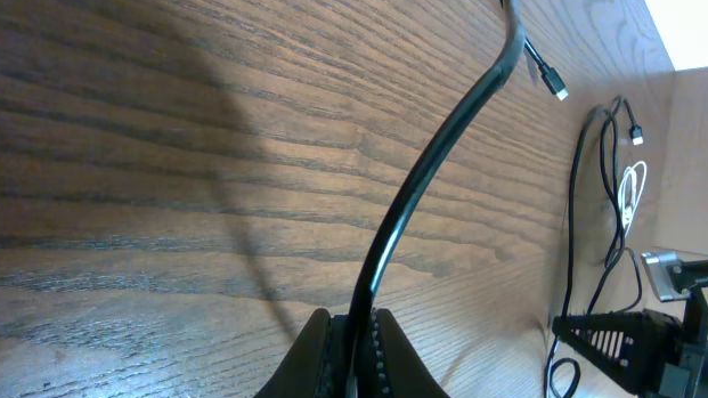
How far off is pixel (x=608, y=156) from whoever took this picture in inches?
19 inches
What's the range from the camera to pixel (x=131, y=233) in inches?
4 inches
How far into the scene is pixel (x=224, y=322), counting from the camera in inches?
5 inches
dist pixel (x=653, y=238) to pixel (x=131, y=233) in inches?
41 inches
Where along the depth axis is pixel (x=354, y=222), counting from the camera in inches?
7 inches
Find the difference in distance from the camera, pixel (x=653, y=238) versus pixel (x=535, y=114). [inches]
21 inches
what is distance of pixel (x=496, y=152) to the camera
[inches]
10 inches
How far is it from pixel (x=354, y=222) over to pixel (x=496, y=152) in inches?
6 inches
